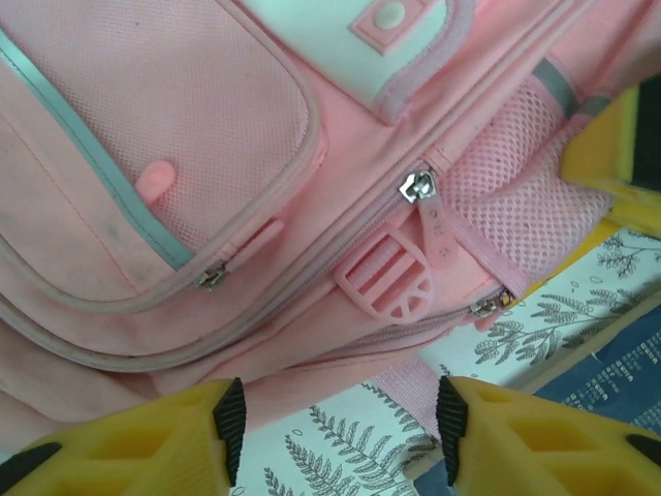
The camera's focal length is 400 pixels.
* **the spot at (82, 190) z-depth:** 0.16 m
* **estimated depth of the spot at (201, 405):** 0.08 m
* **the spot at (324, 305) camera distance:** 0.16 m
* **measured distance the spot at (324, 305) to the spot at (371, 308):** 0.02 m
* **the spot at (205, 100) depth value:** 0.17 m
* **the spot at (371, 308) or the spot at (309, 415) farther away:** the spot at (309, 415)
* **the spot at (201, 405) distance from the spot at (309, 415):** 0.14 m
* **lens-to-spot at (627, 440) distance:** 0.06 m
